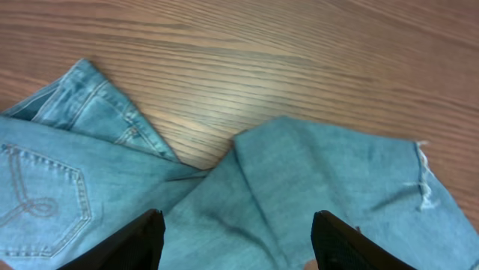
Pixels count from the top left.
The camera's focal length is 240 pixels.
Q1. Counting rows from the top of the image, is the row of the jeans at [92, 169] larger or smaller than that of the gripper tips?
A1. smaller

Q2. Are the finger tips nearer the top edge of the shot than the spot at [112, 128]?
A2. no

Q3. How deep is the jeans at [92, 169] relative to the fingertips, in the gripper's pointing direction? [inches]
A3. 7.2 in

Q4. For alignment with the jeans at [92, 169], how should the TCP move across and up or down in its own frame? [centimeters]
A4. left: 18.3 cm, down: 9.5 cm

